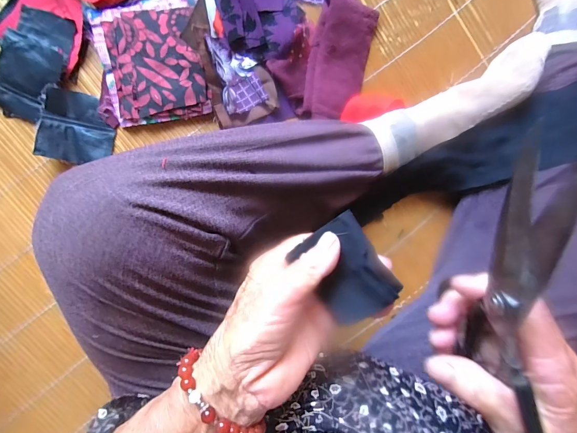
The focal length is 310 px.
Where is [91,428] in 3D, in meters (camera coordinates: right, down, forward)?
(-0.130, 0.138, 0.213)

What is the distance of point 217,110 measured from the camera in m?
0.318

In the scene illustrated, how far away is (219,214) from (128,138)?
18.2 cm

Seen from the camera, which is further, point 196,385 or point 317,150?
point 317,150

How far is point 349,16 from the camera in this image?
13.35 inches

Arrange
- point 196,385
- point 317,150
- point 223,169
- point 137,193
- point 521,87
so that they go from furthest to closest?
point 521,87
point 317,150
point 223,169
point 137,193
point 196,385

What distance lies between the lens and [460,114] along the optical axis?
330 mm

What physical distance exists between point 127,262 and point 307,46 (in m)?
0.302

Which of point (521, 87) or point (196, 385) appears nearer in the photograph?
point (196, 385)

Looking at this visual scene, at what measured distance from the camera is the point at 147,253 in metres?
0.207

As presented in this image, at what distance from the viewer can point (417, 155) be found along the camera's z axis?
340 mm

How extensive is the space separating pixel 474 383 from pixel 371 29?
36.9cm

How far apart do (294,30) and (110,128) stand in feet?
0.759

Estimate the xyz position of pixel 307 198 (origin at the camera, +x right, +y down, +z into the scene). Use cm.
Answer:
(1.8, -1.8, 28.9)

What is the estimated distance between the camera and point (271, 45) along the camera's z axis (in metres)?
0.333

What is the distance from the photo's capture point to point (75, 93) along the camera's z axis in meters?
0.318

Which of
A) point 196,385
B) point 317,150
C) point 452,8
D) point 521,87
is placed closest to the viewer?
point 196,385

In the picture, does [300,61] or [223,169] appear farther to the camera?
[300,61]

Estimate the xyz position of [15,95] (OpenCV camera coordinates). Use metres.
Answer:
(-0.282, -0.125, 0.309)

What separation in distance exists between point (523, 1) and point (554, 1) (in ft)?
0.131

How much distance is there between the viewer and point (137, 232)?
0.664ft

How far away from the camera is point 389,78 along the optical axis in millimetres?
378

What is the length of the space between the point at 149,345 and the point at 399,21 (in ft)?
1.446
